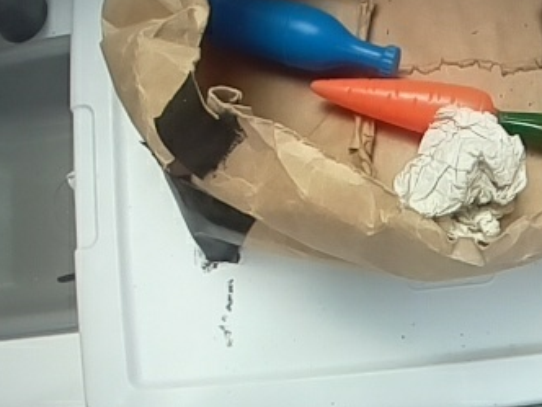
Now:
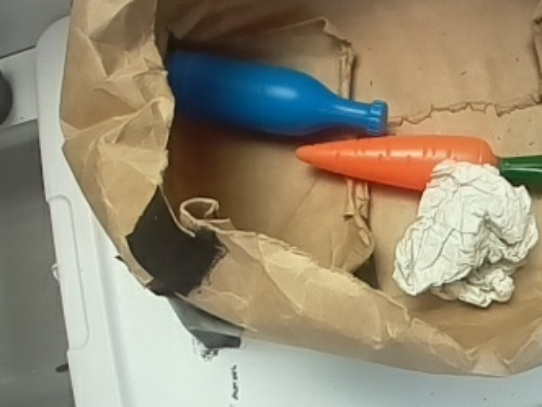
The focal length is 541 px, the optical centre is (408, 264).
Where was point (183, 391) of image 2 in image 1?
[181, 298]
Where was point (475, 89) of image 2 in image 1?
[484, 48]
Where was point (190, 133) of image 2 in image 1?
[214, 57]
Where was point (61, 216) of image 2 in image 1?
[83, 124]
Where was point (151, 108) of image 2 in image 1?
[187, 13]
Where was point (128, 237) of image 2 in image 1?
[156, 120]
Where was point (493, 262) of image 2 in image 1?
[483, 203]
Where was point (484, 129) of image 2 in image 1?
[488, 86]
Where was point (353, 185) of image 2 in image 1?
[361, 122]
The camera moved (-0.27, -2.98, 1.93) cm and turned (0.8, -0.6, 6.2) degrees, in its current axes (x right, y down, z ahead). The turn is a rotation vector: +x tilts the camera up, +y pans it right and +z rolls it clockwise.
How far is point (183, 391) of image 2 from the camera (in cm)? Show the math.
Same point in image 1: (181, 298)
Lens distortion: small
Corrected for the turn = (181, 298) rotated by (-0.8, 0.6, -6.2) degrees = (193, 329)
Parallax in y = 329 - 391 = -62 px
Pixels from centre = 329 - 264 = 65 px
Depth = (focal length * move down - pixels from centre * move ahead) / parallax = (541 * (-2.98) - 65 * 1.93) / (-62) = (-1612.18 - 125.45) / (-62) = -1737.63 / (-62) = 28.0 cm
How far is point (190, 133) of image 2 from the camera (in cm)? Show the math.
Same point in image 1: (214, 57)
Lens distortion: small
Corrected for the turn = (214, 57) rotated by (-0.8, 0.6, -6.2) degrees = (201, 88)
Parallax in y = 88 - 133 = -45 px
Pixels from centre = 88 - 264 = -176 px
Depth = (focal length * move down - pixels from centre * move ahead) / parallax = (541 * (-2.98) - (-176) * 1.93) / (-45) = (-1612.18 - (-339.68)) / (-45) = -1272.5 / (-45) = 28.3 cm
